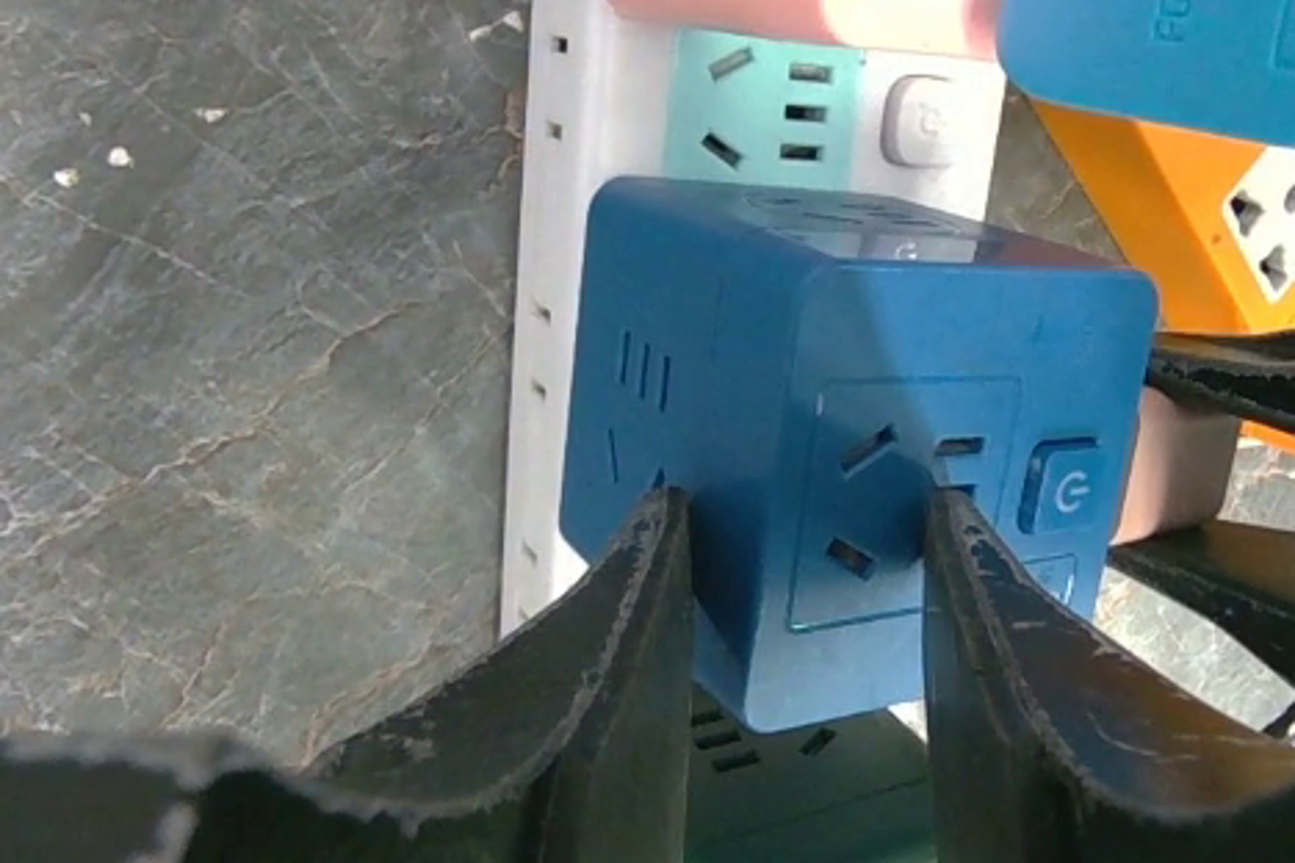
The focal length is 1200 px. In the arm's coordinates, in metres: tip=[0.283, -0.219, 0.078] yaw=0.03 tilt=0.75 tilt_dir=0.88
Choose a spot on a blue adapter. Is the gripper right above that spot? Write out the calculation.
Blue adapter: pixel (853, 352)
Going straight down, the gripper lands at: (811, 512)
Error right in the picture ≈ 0.001 m
Error up in the picture ≈ 0.023 m
Picture right, in the arm's axes = (cos(yaw), sin(yaw)) = (cos(0.03), sin(0.03)) = (1.000, 0.030)
Picture up, in the arm's axes = (-sin(yaw), cos(yaw)) = (-0.030, 1.000)
Move = error right · picture right + error up · picture up = 0.001 · (1.000, 0.030) + 0.023 · (-0.030, 1.000) = (0.000, 0.023) m
New position = tip + move = (0.283, -0.219) + (0.000, 0.023) = (0.283, -0.196) m
Length of the move = √(0.000² + 0.023²) = 0.023 m
Lined up (within 0.02 m)? 0.023 ≥ 0.02, so no
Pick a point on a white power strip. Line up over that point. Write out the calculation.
White power strip: pixel (599, 56)
Going straight down, the gripper lands at: (811, 512)
Error right in the picture ≈ -0.004 m
Error up in the picture ≈ 0.051 m
Picture right, in the arm's axes = (cos(yaw), sin(yaw)) = (cos(0.03), sin(0.03)) = (1.000, 0.030)
Picture up, in the arm's axes = (-sin(yaw), cos(yaw)) = (-0.030, 1.000)
Move = error right · picture right + error up · picture up = -0.004 · (1.000, 0.030) + 0.051 · (-0.030, 1.000) = (-0.006, 0.051) m
New position = tip + move = (0.283, -0.219) + (-0.006, 0.051) = (0.277, -0.168) m
Length of the move = √((-0.006)² + 0.051²) = 0.051 m
Lined up to begin with (within 0.02 m)? 0.051 ≥ 0.02, so no
